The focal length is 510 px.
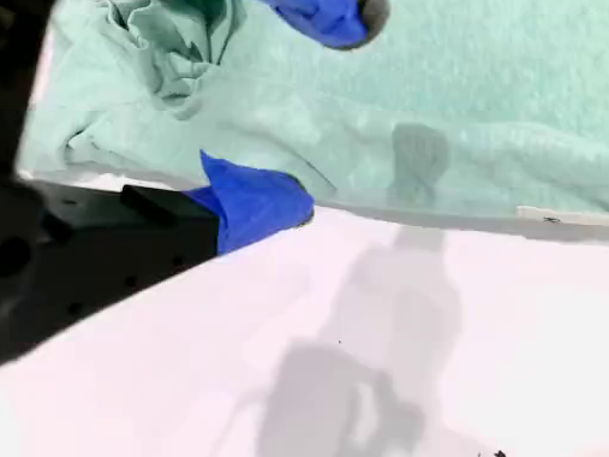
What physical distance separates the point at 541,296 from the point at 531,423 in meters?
0.04

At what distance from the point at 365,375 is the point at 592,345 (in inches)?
2.50

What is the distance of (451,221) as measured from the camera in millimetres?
153

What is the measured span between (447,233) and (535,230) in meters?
0.03

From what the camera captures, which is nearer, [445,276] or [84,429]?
[445,276]

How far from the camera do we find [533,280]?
0.445 ft

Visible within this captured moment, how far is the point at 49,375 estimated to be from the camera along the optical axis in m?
0.23

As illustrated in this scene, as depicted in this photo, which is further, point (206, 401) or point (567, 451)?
point (206, 401)

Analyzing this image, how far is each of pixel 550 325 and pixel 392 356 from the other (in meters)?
0.05

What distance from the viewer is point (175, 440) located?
0.621 ft

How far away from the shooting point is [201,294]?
0.20 meters

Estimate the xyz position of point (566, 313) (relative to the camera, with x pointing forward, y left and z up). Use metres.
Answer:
(0.129, -0.067, -0.024)

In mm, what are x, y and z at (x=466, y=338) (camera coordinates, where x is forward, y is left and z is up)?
(142, -45, -34)

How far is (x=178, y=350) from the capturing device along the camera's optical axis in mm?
200

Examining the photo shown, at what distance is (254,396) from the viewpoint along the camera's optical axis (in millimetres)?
177

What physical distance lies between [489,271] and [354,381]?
55 mm

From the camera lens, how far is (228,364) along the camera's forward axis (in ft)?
0.61

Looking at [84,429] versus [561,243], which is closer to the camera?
[561,243]

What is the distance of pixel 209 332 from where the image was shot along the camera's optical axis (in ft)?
0.64

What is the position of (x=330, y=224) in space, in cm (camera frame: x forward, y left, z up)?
(17.7, -0.9, 0.2)
